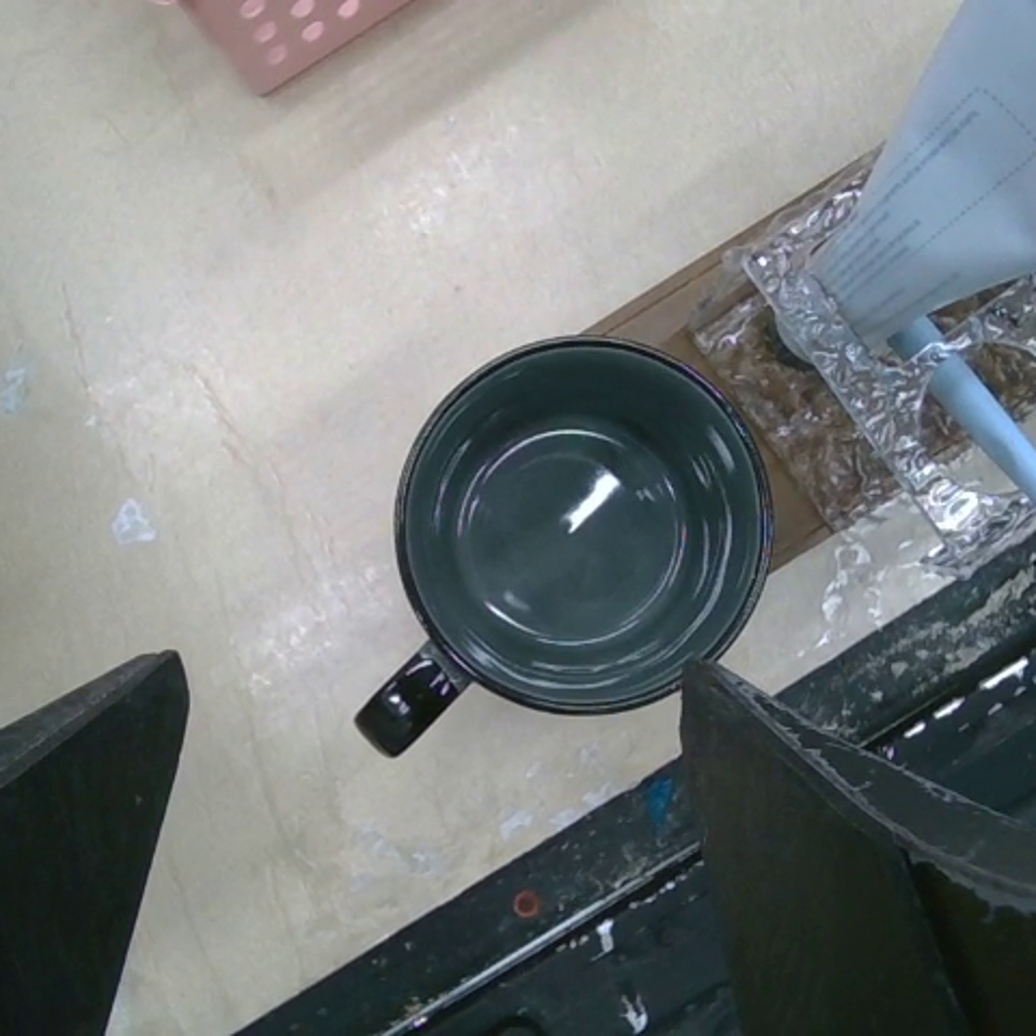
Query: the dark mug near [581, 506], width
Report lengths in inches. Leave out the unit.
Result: 3.4
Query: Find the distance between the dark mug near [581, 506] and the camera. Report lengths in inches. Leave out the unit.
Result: 11.9
